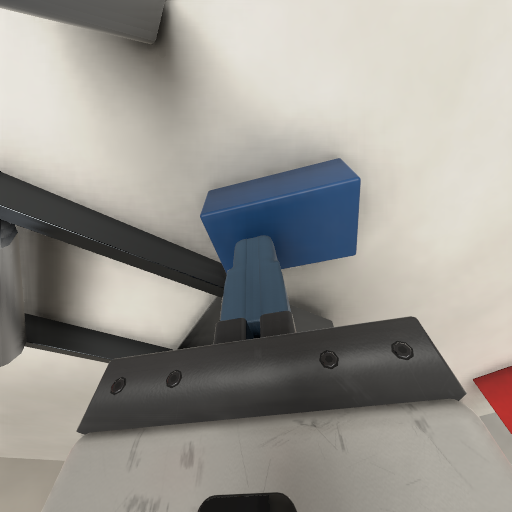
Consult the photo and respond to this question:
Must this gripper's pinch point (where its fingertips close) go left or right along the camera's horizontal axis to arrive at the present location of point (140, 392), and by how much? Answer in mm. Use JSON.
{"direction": "left", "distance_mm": 35}

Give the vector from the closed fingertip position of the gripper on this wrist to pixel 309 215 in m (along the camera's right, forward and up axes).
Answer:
(0.028, -0.004, 0.027)

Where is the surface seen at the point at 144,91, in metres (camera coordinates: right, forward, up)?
(-0.059, 0.117, 0.087)

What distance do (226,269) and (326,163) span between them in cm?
9.4

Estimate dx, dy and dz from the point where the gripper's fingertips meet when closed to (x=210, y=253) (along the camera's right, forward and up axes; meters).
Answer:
(-0.041, 0.058, 0.006)

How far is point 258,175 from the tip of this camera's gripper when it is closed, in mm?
59

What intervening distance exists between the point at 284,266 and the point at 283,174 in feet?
0.198

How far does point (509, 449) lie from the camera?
0.794 m

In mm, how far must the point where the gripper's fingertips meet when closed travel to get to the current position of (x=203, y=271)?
65

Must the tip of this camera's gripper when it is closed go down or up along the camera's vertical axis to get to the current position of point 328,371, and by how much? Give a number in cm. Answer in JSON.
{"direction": "down", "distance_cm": 2.5}

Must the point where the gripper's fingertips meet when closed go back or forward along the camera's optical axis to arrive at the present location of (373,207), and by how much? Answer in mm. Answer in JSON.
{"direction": "forward", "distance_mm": 33}

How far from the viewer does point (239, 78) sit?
0.115 m

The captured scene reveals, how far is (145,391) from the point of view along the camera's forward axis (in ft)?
0.205

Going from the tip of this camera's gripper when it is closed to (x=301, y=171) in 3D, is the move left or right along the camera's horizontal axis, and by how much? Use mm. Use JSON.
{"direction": "right", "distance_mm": 26}

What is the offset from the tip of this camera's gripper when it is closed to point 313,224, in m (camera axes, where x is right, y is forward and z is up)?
(0.032, 0.000, 0.022)

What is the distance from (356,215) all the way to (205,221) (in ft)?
0.287

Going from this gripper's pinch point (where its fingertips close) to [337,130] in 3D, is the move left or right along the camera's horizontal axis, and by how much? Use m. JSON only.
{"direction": "right", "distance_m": 0.046}

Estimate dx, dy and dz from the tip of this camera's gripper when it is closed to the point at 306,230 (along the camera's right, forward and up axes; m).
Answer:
(0.028, 0.003, 0.019)

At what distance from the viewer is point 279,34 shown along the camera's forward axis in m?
0.105

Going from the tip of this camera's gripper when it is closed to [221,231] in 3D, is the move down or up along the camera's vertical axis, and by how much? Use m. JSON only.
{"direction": "up", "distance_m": 0.019}
